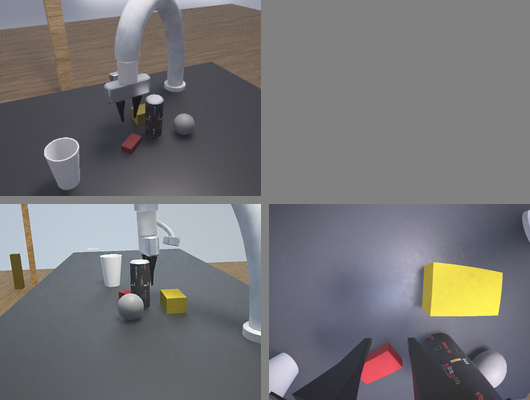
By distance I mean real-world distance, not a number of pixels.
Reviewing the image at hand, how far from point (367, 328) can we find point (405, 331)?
0.052 m

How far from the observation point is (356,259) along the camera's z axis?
0.508 feet

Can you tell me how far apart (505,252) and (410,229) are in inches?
6.55

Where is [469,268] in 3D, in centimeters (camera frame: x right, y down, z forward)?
(7.3, -3.5, 11.9)

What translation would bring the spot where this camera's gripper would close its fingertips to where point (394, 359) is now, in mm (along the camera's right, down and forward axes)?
(3, 38, 37)

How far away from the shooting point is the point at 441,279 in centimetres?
12.1

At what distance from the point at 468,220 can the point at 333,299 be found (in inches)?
8.89

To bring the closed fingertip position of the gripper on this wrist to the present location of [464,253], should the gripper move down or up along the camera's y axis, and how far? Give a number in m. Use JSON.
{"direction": "up", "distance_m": 0.103}

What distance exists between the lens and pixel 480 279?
0.122 meters

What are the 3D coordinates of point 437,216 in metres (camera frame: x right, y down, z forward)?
(0.052, -0.117, 0.147)

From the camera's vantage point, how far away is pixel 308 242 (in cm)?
14.6

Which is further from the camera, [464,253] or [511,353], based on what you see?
[511,353]

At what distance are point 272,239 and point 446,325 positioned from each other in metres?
0.338

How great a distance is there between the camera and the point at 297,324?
0.554 ft

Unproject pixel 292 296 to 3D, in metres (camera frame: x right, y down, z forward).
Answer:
(-0.172, -0.008, 0.160)

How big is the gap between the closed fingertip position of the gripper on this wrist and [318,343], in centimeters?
13.7

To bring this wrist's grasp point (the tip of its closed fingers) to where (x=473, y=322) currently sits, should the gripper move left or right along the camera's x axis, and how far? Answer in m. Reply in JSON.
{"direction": "right", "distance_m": 0.123}

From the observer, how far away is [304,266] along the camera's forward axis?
15.3 cm

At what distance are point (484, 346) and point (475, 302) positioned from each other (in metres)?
0.118

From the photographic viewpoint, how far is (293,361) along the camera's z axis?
17.9 cm

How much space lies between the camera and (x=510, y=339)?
188 millimetres

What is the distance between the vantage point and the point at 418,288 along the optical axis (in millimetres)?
165

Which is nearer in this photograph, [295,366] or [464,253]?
[464,253]

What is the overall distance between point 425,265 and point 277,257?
24.7 cm
